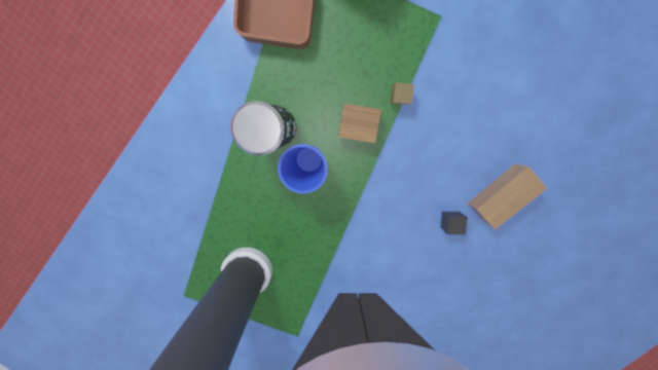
Q1. At what distance from the camera does the cube seen at (402, 94) appear?
(A) 29.9in
(B) 16.2in
A1. (B) 16.2in

Q2. What is the direct line distance between the can seen at (262, 127) and the cube seen at (402, 94)?
(A) 13.1in
(B) 8.5in
A2. (B) 8.5in

Q3. Let me know the depth of the block seen at (359, 122).
(A) 16.4in
(B) 10.1in
(C) 26.8in
A3. (A) 16.4in

